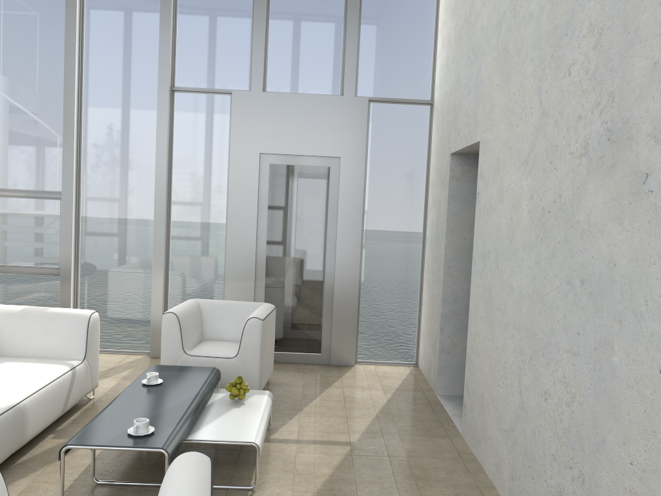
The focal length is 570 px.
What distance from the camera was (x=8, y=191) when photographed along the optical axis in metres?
5.73

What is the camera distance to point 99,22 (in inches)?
224

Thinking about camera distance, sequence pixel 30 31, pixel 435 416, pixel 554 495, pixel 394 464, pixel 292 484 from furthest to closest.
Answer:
pixel 30 31 > pixel 435 416 > pixel 394 464 > pixel 292 484 > pixel 554 495

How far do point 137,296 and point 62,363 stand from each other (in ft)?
5.89

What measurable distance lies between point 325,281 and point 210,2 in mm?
3001

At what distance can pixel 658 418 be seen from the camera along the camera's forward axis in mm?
1809

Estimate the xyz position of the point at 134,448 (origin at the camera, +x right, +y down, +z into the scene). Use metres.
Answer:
(-0.94, 0.96, 2.74)

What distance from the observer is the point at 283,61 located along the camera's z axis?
574 cm

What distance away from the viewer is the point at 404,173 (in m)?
5.83

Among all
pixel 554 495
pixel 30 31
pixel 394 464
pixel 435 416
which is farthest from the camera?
pixel 30 31

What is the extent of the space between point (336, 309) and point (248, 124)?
204 centimetres

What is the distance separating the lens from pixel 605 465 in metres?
2.12

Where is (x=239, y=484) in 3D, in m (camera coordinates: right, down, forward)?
(-0.51, 1.33, 3.22)

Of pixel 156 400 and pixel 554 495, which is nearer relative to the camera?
pixel 554 495

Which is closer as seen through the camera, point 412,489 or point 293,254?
point 412,489

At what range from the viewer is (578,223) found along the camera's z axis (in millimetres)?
2430

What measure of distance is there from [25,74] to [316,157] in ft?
9.88

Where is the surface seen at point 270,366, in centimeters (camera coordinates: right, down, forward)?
(-52, 103, 498)

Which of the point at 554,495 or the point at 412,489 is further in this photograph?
the point at 412,489

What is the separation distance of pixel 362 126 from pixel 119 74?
97.5 inches

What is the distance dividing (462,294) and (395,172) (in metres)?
1.53

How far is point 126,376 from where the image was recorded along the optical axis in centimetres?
512

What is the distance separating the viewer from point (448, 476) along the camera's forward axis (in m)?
3.44
